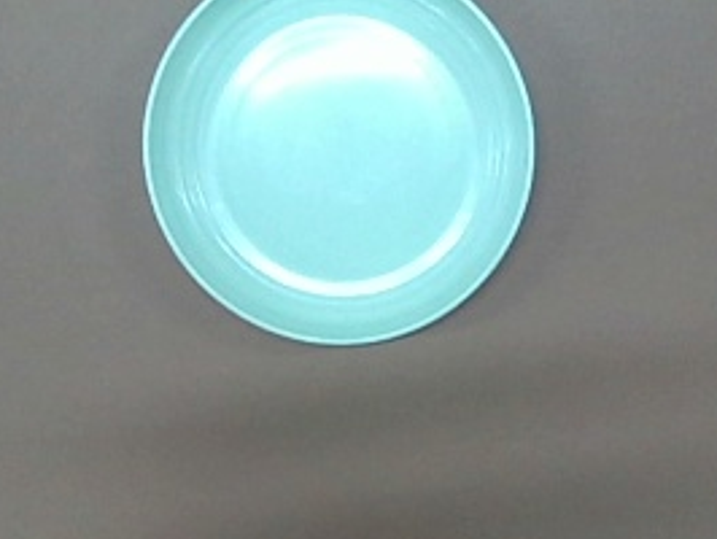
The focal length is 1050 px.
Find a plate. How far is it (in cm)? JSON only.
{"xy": [335, 133], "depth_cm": 54.2}
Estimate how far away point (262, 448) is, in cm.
58.3
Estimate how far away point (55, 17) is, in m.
0.539
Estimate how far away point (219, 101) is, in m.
0.537
